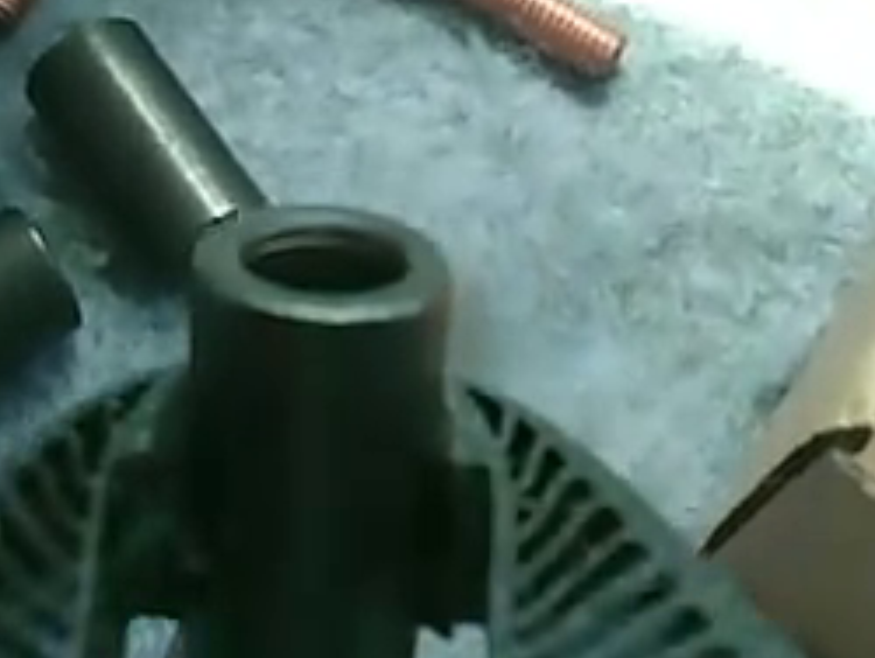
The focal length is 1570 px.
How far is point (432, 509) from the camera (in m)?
0.12
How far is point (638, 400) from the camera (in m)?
0.20
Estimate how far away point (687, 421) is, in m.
0.20
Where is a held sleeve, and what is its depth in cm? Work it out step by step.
Position in the image: (323, 330)
Edges: (182, 476), (451, 466)
Size in pixels = sqrt((451 - 182)**2 + (476 - 466)**2) = 269 px
Real size ~ 2.0 cm
Depth = focal length * real size / size in pixels = 1570 * 2.0 / 269 = 11.7 cm
